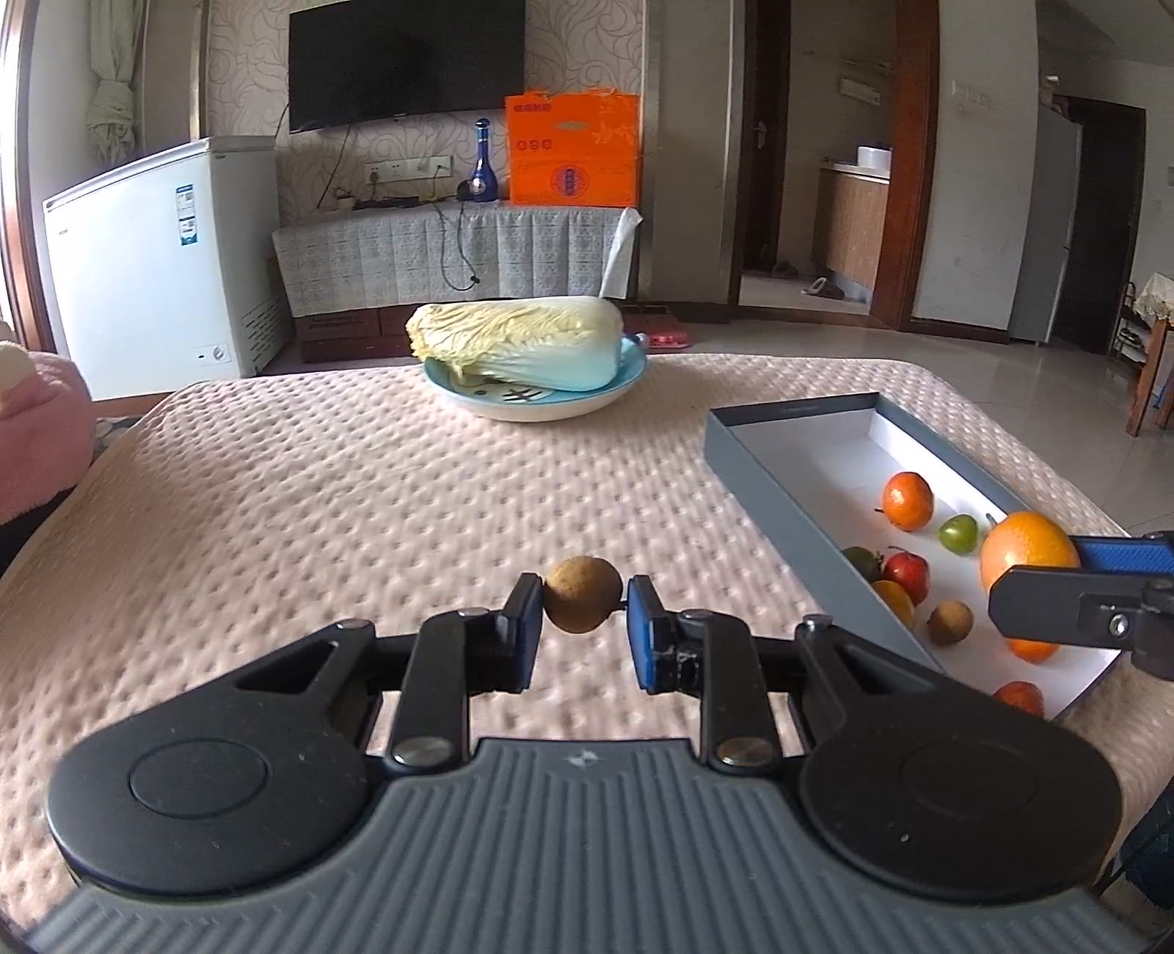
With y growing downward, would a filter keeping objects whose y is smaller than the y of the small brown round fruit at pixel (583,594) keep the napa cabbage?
yes
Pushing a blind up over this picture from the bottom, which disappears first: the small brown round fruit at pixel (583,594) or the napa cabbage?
the small brown round fruit
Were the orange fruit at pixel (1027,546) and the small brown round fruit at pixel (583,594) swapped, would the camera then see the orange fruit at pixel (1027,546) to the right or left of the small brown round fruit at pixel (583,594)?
left
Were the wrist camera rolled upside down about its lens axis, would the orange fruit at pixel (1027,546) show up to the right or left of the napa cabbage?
left
